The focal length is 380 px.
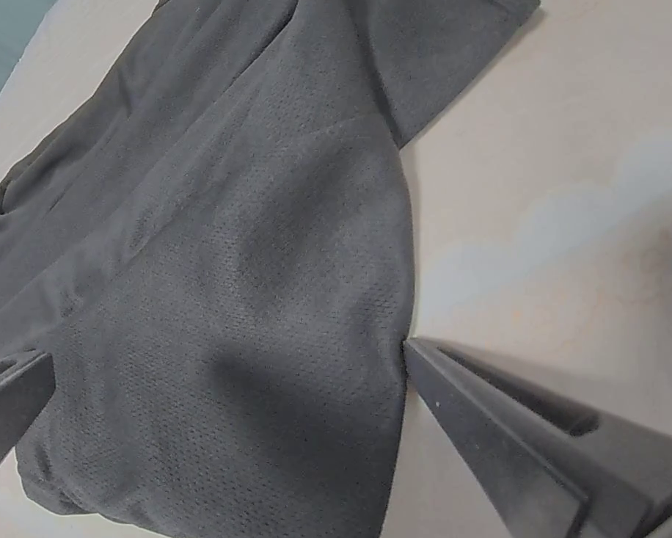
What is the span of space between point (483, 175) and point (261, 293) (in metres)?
0.070

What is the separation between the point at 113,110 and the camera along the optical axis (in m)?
0.209

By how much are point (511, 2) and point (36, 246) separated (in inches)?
11.83

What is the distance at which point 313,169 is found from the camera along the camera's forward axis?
0.111 metres

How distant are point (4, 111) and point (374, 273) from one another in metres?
0.897

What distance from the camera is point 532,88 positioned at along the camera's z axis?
10.1cm

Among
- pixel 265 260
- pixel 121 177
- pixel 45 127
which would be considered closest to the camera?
pixel 265 260

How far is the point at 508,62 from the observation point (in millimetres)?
106

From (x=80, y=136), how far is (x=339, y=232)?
0.760ft

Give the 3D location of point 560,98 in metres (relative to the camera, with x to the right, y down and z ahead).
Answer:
(0.065, -0.042, 0.097)

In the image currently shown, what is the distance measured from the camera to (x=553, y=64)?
0.099m

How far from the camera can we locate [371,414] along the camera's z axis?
0.094 meters

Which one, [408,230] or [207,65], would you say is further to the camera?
[207,65]

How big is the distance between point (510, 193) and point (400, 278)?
0.036 meters

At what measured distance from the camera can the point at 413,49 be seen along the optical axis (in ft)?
0.397

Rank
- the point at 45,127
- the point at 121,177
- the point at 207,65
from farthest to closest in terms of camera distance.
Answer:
the point at 45,127 → the point at 121,177 → the point at 207,65

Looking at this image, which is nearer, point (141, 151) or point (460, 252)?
point (460, 252)

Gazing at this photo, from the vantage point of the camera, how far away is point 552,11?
10.1cm

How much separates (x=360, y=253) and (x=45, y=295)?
0.567 ft

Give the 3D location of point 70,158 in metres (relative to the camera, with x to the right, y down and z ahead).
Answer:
(-0.197, -0.076, 0.230)

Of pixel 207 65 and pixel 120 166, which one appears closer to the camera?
pixel 207 65

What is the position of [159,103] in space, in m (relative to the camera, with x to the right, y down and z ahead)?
(-0.090, -0.085, 0.171)

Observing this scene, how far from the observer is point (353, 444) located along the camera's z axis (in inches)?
3.66
